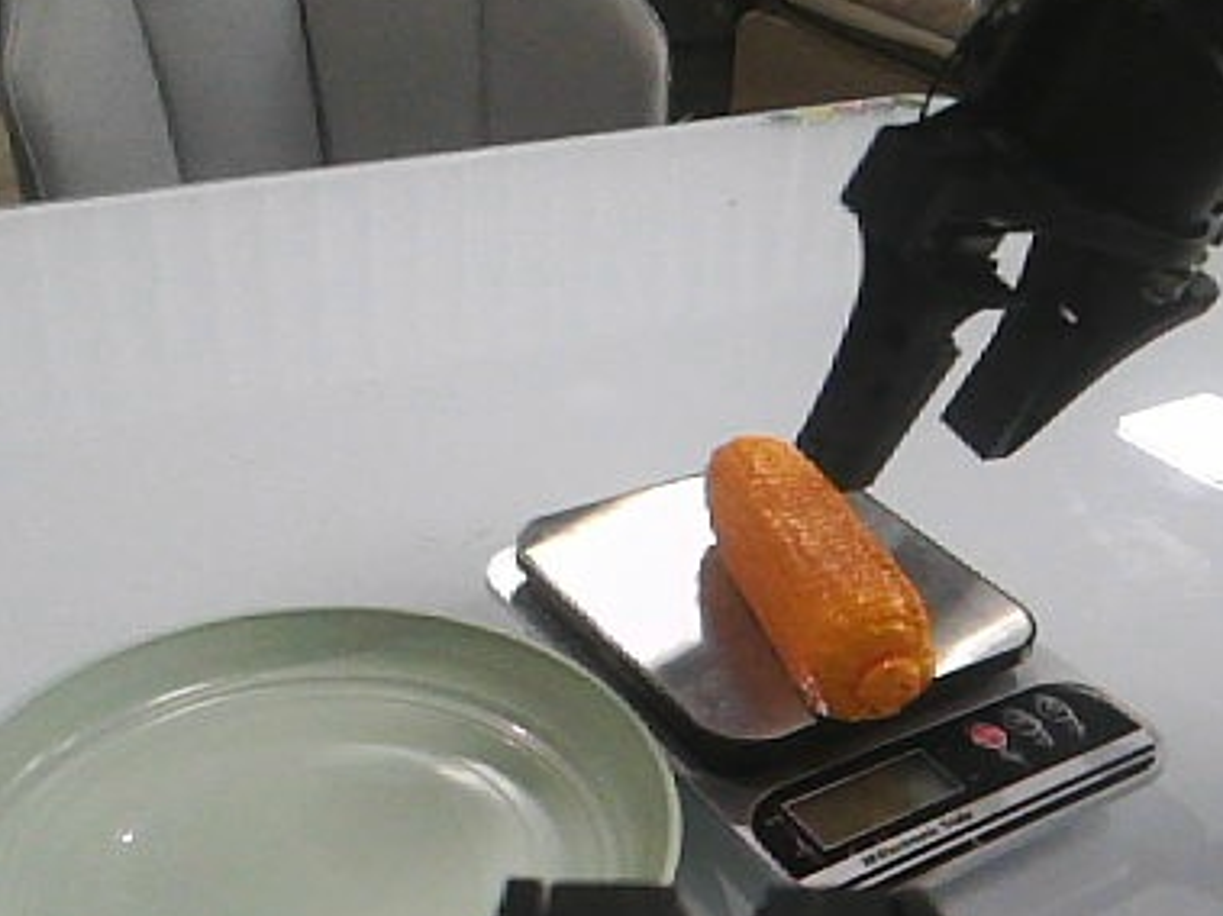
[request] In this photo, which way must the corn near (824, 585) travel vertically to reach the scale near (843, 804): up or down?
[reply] down
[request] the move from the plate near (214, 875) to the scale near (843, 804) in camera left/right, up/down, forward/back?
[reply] right: 6.9 inches, then up: 0.6 inches, then forward: 1.0 inches
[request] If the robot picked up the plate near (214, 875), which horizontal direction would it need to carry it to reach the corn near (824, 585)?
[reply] right
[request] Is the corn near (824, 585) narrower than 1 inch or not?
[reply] nope
